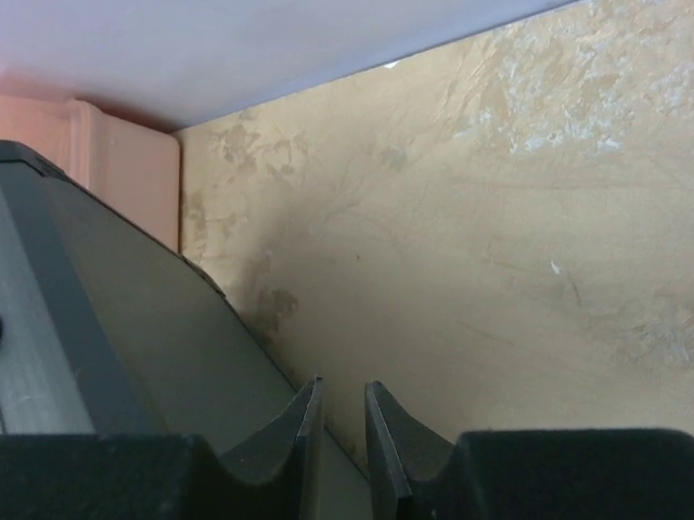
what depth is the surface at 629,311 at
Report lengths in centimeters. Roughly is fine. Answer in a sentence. The surface at 629,311 has a depth from the camera of 23 cm.
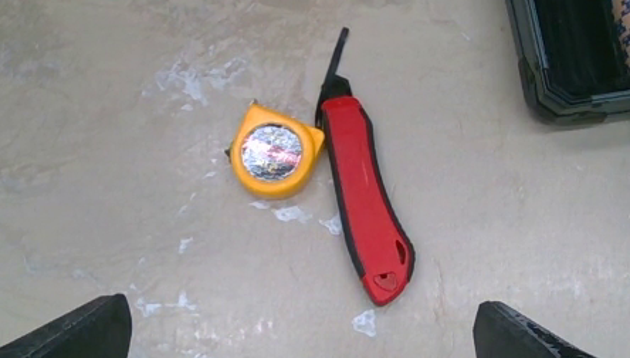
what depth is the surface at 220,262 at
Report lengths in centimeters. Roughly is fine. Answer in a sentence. The surface at 220,262 has a depth from the camera of 42 cm.
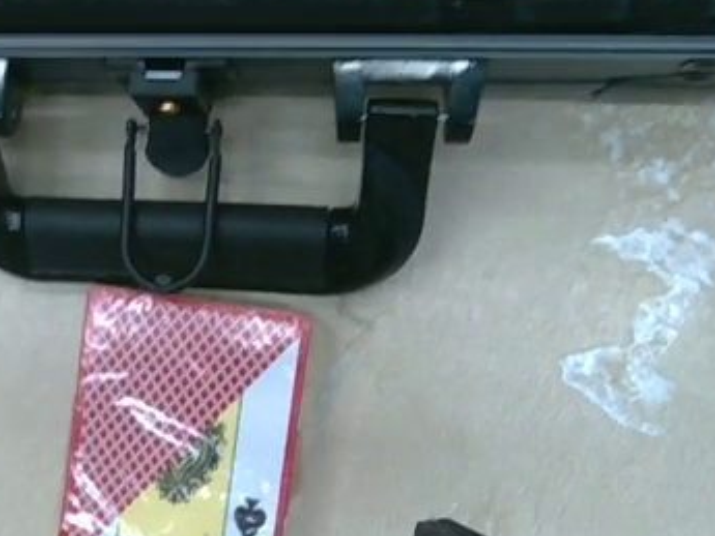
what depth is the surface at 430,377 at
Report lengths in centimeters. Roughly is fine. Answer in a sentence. The surface at 430,377 has a depth from the camera of 27 cm.
